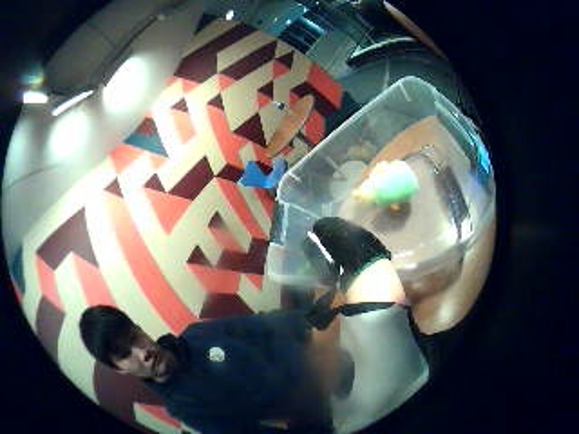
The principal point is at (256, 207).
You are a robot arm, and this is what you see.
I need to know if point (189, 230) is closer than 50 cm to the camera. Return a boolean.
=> false
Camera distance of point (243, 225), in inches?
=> Roughly 70.0 in from the viewpoint.
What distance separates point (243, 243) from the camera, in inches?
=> It's roughly 63.8 in from the lens.
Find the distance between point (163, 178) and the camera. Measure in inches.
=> It's 56.2 in away.
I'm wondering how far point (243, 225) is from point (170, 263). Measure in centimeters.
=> About 96.8 cm, straight-line.
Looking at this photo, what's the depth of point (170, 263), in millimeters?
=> Around 1027 mm.
